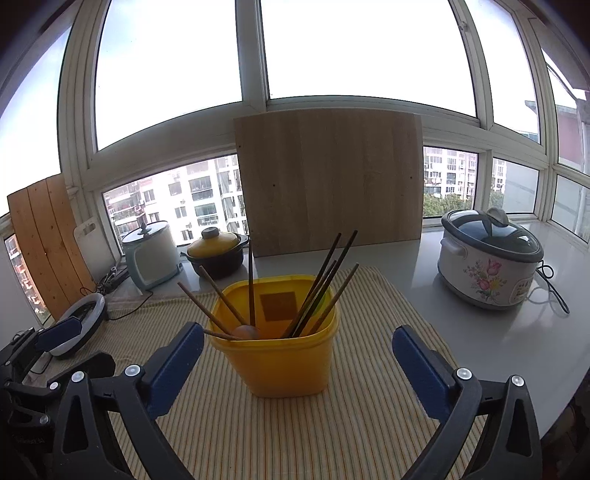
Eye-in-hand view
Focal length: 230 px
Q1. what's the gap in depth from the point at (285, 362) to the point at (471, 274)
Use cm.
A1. approximately 12.8 cm

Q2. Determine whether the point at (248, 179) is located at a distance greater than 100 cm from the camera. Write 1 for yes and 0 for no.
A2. 0

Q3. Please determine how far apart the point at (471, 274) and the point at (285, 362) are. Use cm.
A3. approximately 38.3 cm

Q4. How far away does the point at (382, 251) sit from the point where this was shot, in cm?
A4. approximately 64.3 cm

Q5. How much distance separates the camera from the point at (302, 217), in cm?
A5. approximately 64.1 cm

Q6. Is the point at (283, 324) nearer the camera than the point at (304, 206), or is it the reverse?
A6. the point at (283, 324)

